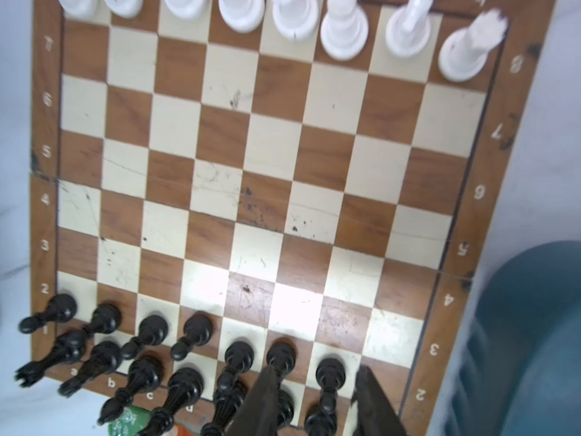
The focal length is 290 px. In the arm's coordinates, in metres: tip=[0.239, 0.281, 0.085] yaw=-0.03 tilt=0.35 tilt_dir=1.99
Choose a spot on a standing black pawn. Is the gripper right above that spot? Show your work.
Standing black pawn: pixel (329, 372)
Where the gripper would land: (329, 303)
Gap right in the image ≈ 0.002 m
Gap up in the image ≈ -0.033 m
Image right, in the arm's axes = (cos(yaw), sin(yaw)) = (cos(-0.03), sin(-0.03)) = (1.000, -0.030)
Image up, in the arm's axes = (-sin(yaw), cos(yaw)) = (0.030, 1.000)
Move = gap right * image right + gap up * image up = 0.002 * (1.000, -0.030) + (-0.033) * (0.030, 1.000) = (0.001, -0.033) m
Goal = tip + move = (0.239, 0.281) + (0.001, -0.033) = (0.240, 0.248) m
Length of the move = sqrt(0.001^2 + (-0.033)^2) = 0.033 m
Lined up (within 0.02 m)? 0.033 >= 0.02, so no
